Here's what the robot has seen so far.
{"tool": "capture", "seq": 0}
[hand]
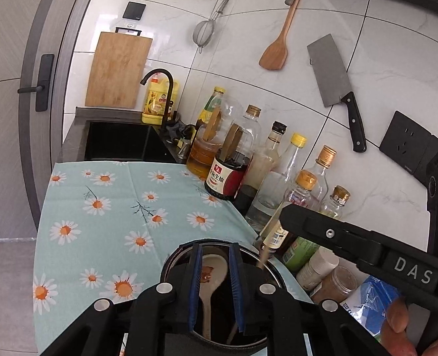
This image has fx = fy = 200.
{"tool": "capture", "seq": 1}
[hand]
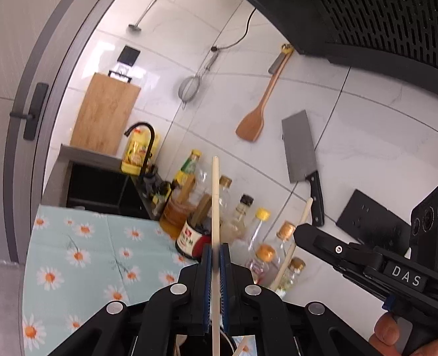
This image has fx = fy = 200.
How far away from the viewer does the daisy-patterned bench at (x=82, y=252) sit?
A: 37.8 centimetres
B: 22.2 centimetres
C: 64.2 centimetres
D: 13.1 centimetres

A

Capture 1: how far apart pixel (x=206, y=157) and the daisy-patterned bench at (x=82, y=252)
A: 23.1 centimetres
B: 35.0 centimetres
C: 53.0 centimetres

C

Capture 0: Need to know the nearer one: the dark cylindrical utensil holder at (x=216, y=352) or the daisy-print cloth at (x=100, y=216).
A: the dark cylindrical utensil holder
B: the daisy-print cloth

A

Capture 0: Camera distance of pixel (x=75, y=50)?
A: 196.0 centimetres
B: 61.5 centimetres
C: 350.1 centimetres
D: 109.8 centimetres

B

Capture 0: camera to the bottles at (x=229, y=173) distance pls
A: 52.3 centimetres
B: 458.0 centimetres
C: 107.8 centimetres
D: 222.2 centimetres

A

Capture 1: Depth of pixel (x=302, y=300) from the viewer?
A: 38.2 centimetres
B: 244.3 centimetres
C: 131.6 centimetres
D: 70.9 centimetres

A

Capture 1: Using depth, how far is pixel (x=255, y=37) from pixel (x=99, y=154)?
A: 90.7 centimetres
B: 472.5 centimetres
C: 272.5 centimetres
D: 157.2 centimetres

A

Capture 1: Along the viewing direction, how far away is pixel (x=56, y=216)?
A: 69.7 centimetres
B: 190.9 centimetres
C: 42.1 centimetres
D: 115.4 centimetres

C

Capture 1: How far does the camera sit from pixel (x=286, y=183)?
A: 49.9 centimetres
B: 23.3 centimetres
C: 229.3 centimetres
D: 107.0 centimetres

A

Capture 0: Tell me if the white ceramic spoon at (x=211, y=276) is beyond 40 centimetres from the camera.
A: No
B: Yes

A

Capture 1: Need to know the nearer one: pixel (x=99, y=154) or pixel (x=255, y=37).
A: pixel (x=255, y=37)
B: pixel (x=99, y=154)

A

